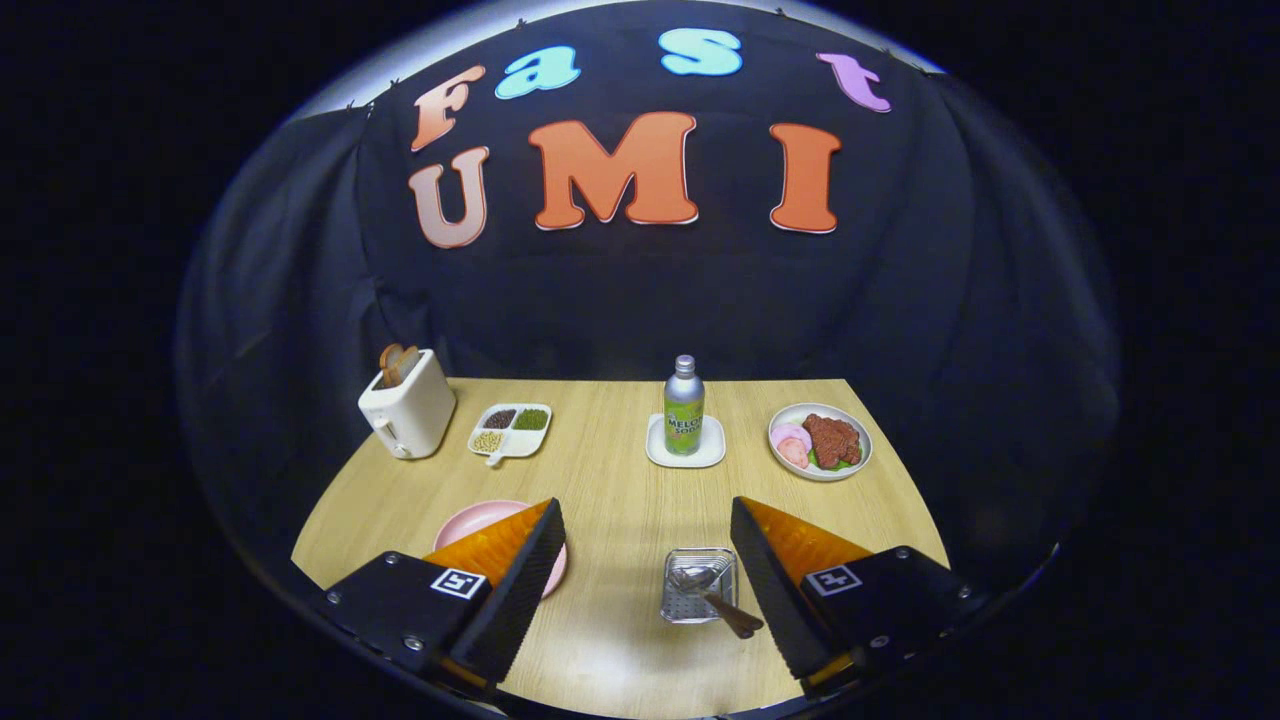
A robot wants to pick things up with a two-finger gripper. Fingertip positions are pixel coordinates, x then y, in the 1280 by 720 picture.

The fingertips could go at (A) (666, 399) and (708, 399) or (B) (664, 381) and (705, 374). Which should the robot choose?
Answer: B

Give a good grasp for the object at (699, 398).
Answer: [[664, 378], [704, 377]]

